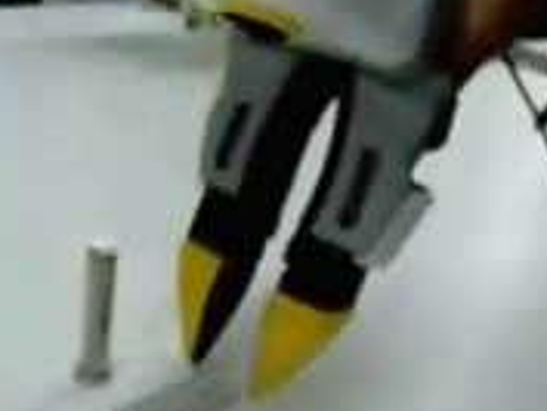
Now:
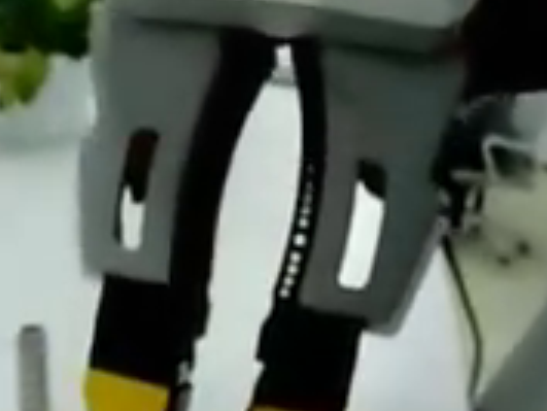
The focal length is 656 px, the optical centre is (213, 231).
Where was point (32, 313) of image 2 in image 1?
hidden
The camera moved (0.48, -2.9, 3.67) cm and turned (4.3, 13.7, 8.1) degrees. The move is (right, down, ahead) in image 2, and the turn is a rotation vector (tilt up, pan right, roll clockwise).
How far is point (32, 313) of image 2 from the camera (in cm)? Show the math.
Same point in image 1: hidden, so can't triangulate
Estimated depth ≈ 41.1 cm
